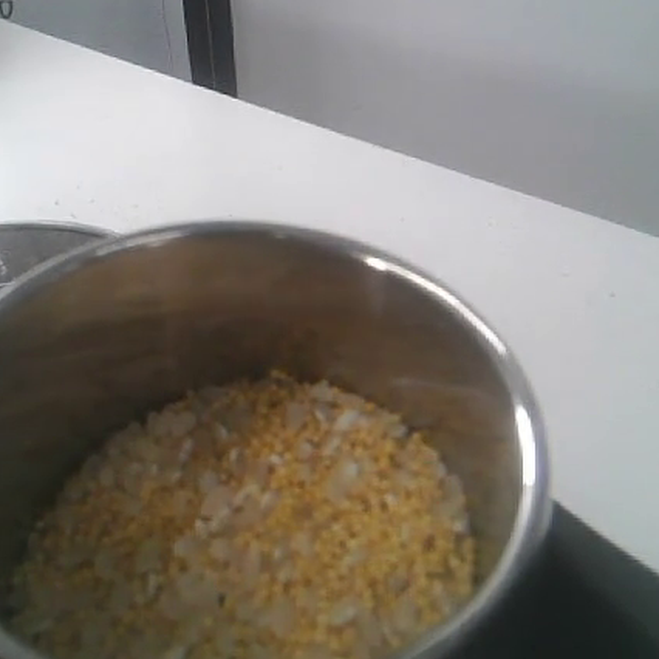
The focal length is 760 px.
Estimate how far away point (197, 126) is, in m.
0.650
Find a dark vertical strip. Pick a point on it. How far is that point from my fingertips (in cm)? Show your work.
Where the fingertips would meet: pixel (233, 510), depth ≈ 12.0 cm
Dark vertical strip: pixel (212, 45), depth ≈ 120.8 cm
Ahead = object depth - fingertip depth = 120.8 - 12.0 = 108.8 cm
Right of the fingertips ≈ -3.7 cm
Down from the fingertips ≈ -44.6 cm
Total distance = sqrt(ahead^2 + right^2 + down^2) = sqrt(108.8^2 + (-3.7)^2 + (-44.6)^2) = 117.6 cm
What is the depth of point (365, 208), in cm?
52.0
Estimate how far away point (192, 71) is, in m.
1.240
